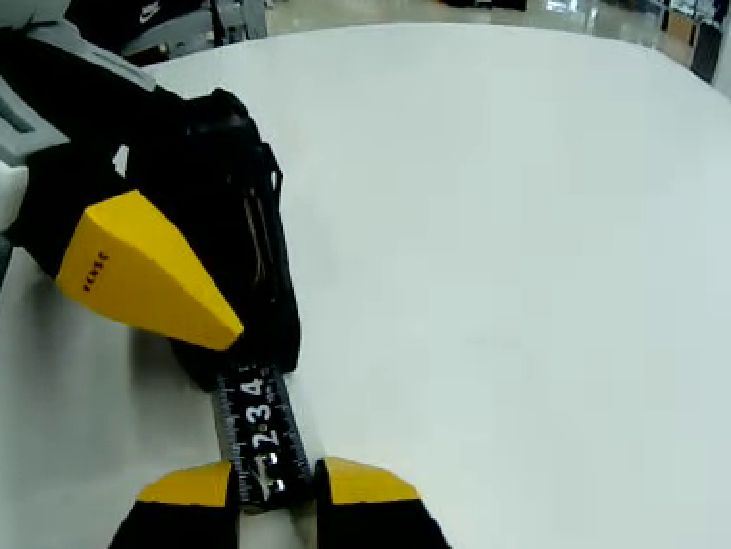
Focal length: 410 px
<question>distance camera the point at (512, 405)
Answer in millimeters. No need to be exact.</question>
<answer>Roughly 144 millimeters from the viewpoint.</answer>
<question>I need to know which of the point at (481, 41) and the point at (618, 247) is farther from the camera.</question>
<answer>The point at (481, 41) is farther.</answer>
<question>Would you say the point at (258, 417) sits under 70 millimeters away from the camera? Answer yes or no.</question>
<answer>no</answer>
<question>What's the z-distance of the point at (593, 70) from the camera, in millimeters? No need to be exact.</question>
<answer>Looks like 436 millimeters.</answer>
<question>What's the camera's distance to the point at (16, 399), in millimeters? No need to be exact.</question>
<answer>122 millimeters.</answer>
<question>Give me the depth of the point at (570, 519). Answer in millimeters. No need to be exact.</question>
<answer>Looks like 114 millimeters.</answer>
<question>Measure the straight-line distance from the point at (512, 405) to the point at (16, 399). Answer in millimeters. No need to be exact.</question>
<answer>roughly 207 millimeters</answer>
